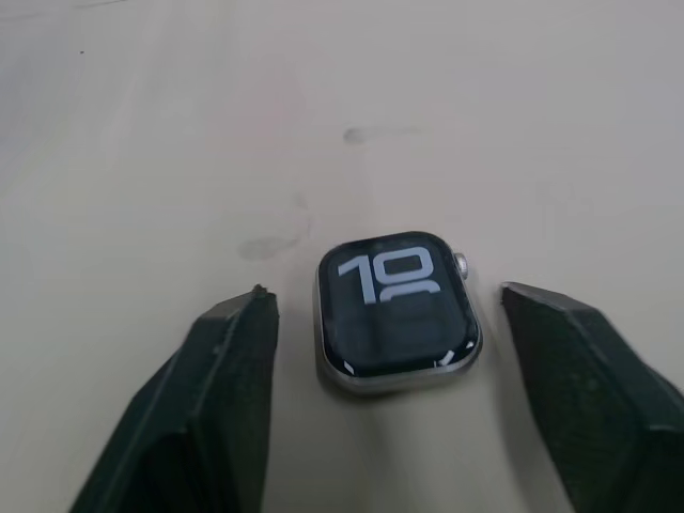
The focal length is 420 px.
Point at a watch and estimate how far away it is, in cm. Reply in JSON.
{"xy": [398, 326], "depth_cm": 8.7}
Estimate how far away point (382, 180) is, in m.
0.124
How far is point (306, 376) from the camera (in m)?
0.092
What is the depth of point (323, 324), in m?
0.091
